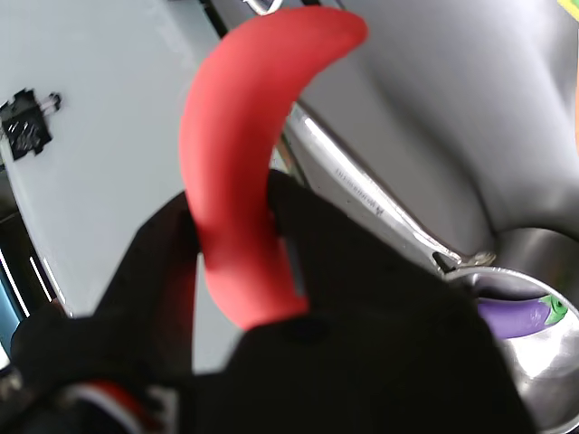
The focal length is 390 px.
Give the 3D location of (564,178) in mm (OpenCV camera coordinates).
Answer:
(241, -35, 252)

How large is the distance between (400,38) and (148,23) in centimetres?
38.2

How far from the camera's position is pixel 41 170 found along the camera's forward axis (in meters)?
0.417

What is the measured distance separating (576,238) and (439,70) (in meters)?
0.203

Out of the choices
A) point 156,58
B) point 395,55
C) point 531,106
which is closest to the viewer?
point 531,106

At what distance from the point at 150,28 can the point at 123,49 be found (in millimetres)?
58

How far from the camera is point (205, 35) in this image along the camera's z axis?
21.72 inches

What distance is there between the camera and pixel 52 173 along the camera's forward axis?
16.76 inches

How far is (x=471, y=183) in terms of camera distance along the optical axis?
34.5 centimetres

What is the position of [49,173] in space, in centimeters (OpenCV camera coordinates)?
(-29.5, -6.0, 42.3)

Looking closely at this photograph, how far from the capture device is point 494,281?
0.362 metres

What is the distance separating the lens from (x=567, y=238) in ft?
0.843

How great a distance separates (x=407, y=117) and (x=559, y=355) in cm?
31.5

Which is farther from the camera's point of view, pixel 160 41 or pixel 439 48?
pixel 160 41

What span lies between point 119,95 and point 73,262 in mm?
233

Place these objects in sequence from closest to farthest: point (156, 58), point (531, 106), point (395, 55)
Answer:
point (531, 106) → point (395, 55) → point (156, 58)

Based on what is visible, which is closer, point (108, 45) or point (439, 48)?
point (439, 48)

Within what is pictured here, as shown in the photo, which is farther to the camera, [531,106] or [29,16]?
[29,16]

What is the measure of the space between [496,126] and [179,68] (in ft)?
1.427

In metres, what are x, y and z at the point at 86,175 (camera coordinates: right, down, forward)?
(-0.249, -0.056, 0.449)

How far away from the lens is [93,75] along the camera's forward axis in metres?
0.458

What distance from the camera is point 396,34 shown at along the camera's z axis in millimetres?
334

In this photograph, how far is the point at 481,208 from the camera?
34.5 centimetres
